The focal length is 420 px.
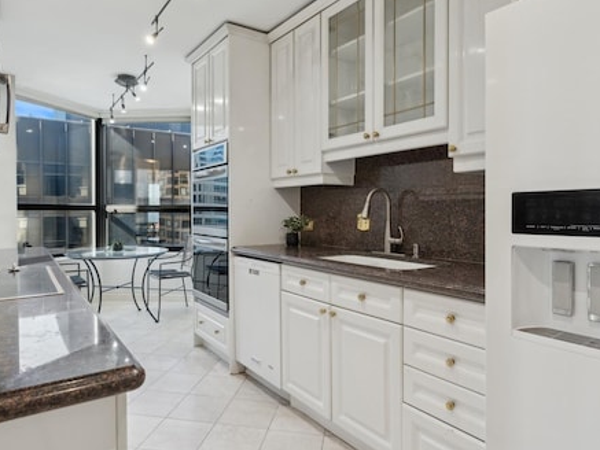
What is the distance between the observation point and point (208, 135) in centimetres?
330

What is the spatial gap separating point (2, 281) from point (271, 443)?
4.79ft

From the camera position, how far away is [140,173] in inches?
217

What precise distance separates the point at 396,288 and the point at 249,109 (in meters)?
1.86

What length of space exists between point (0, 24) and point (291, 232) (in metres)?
2.58

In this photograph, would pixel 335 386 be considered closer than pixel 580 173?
No

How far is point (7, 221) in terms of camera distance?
13.2 ft

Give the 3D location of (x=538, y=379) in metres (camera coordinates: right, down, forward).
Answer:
(0.65, 0.42, 1.21)

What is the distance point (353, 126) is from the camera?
250cm

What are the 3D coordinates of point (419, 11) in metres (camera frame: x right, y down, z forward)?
(0.59, -1.06, 2.11)

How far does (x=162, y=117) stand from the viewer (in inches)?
212

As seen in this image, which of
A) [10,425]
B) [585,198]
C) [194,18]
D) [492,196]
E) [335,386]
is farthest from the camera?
[194,18]

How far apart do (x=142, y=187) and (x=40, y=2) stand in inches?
121

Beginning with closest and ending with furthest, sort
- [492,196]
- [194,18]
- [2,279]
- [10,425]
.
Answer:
[10,425] → [492,196] → [2,279] → [194,18]

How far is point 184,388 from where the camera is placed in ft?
9.14

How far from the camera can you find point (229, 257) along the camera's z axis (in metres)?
3.05

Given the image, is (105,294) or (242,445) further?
(105,294)

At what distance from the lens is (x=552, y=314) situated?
1.25 meters

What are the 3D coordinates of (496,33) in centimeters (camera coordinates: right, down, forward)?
(59, -58, 129)

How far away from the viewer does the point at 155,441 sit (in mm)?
2163

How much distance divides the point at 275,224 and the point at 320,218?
1.16 feet

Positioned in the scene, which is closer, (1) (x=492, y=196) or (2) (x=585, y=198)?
(2) (x=585, y=198)

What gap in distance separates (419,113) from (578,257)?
1.12 metres
